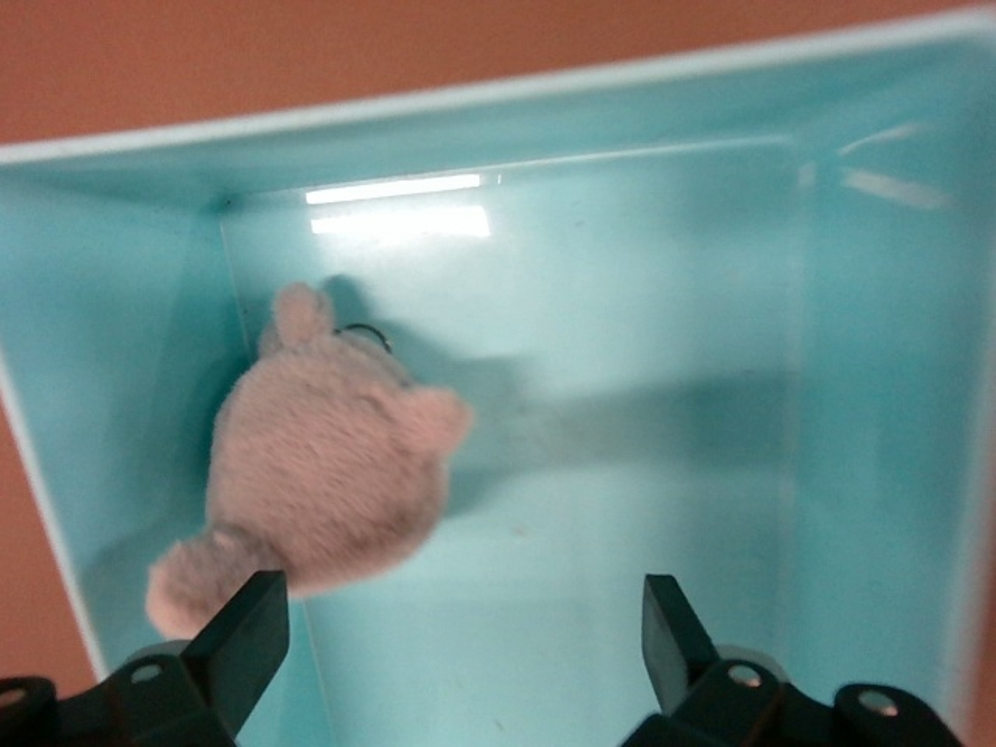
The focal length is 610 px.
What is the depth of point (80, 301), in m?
0.180
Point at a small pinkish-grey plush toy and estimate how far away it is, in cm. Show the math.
Pixel: (321, 467)
Opposite edges: (211, 449), (416, 550)
Size in the image = sqrt((416 - 211)^2 + (550 - 449)^2) = 229 px
Real size: about 7.5 cm
Distance from the camera = focal length * real size / size in the image = 610 * 7.5 / 229 = 20.0 cm
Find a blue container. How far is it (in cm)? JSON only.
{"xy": [870, 391], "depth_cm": 17.7}
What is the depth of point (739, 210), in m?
0.216
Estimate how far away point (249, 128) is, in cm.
14.2
